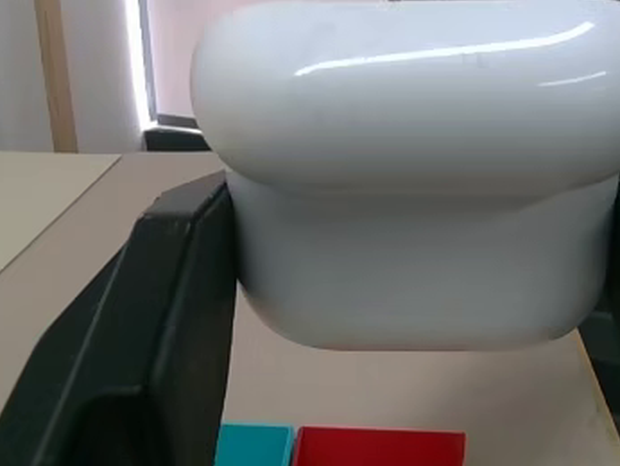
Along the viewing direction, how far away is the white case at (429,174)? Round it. 0.08 m
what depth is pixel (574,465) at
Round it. 0.33 m
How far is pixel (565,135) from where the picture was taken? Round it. 0.07 m
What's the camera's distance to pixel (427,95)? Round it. 0.07 m
